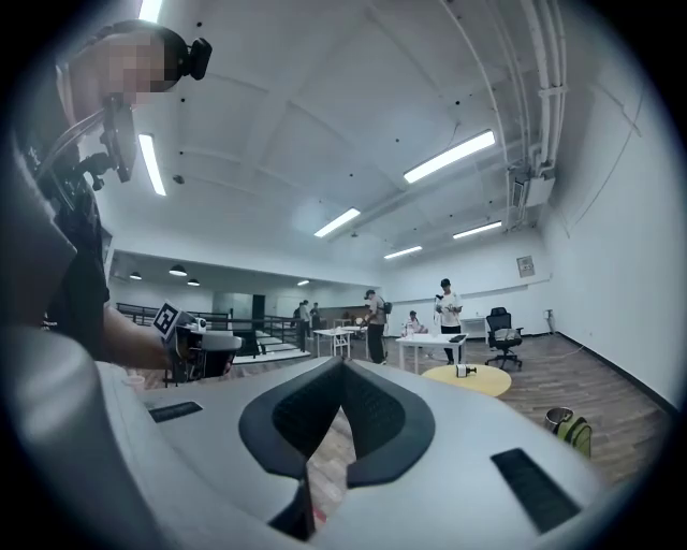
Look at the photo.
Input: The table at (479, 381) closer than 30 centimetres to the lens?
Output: No
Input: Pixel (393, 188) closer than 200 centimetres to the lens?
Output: No
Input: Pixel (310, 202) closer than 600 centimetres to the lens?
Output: Yes
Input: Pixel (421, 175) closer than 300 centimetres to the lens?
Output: Yes
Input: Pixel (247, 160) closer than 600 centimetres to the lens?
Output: Yes
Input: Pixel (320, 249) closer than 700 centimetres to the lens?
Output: Yes
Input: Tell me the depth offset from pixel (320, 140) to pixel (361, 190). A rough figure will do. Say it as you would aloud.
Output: One hundred eighteen centimetres
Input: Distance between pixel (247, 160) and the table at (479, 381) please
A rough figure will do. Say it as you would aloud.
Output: Four hundred forty-two centimetres
